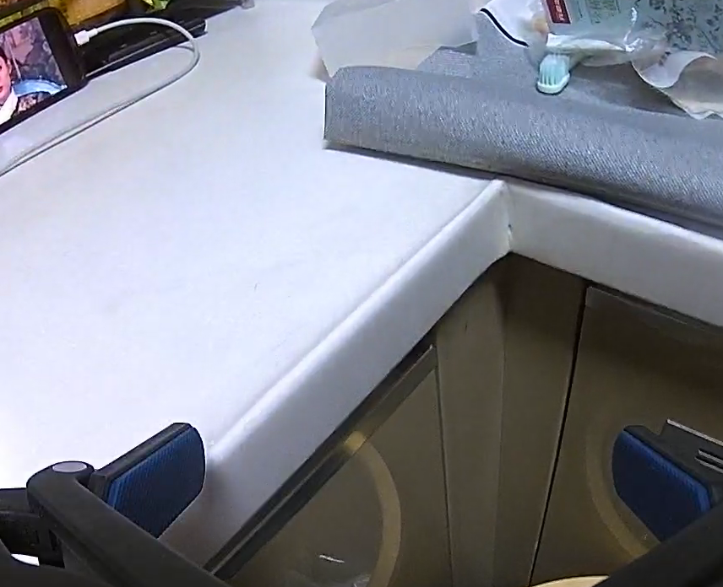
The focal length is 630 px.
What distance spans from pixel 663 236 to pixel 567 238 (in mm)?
45

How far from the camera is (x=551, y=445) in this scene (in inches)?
15.81

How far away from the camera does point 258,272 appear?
247 millimetres

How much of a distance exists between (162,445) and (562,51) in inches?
12.22

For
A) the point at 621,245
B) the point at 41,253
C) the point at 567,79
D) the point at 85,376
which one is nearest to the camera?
the point at 85,376

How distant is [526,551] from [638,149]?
1.335 ft

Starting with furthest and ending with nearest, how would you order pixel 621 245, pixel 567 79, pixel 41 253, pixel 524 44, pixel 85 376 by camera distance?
pixel 524 44
pixel 567 79
pixel 41 253
pixel 621 245
pixel 85 376

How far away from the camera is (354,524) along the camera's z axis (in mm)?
290

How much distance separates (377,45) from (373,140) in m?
0.105

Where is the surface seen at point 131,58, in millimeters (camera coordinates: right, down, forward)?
(-207, -205, 501)

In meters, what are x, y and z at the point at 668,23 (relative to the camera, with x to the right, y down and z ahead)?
(0.162, -0.145, 0.284)

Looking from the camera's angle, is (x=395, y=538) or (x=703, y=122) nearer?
(x=703, y=122)

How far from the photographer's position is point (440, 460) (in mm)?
355

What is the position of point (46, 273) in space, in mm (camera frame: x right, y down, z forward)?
(-149, -9, 270)

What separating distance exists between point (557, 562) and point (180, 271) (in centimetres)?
42.4

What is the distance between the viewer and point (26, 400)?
0.684 ft

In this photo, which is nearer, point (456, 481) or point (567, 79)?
point (567, 79)

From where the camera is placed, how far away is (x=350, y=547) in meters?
0.296

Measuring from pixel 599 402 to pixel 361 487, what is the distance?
155 mm

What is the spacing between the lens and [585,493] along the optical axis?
1.348ft

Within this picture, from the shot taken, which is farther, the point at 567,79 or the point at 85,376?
the point at 567,79

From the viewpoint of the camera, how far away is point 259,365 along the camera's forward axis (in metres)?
0.209

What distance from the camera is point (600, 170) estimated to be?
0.239 meters
